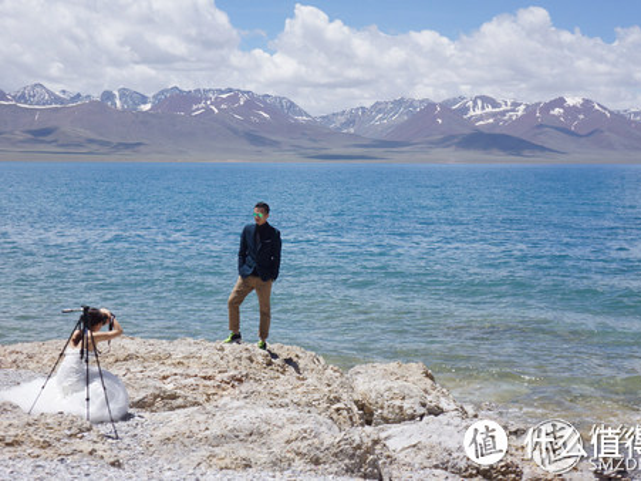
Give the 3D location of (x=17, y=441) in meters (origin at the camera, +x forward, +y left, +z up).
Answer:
(6.65, 2.94, -1.96)

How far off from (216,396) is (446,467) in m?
3.22

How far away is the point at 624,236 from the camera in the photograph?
43.7 metres

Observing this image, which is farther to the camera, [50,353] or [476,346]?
[476,346]

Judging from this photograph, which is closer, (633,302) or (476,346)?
(476,346)

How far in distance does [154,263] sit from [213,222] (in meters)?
21.2

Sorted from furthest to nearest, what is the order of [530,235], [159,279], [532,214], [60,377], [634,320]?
[532,214], [530,235], [159,279], [634,320], [60,377]

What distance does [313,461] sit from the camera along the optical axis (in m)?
7.29

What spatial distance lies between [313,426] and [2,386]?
4.44 meters

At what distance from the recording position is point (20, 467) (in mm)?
6128

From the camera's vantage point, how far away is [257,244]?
11358 millimetres

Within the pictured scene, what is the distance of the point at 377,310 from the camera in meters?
21.0

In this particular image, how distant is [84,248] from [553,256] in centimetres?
2255

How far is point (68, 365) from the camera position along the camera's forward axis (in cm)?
809

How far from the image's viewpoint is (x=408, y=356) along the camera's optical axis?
16.6 meters

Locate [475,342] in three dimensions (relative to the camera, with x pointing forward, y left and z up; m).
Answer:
(17.84, -3.87, -2.55)

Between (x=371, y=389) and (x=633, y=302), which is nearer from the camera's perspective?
(x=371, y=389)

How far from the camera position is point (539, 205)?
7430cm

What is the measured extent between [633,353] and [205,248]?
21874 millimetres

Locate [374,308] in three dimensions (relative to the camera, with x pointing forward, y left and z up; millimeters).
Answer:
(21307, -1623, -2039)

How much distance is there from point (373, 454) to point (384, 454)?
2.03ft

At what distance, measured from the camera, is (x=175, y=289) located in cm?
2337

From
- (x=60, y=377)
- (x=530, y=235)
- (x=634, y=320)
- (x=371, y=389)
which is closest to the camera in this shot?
(x=60, y=377)
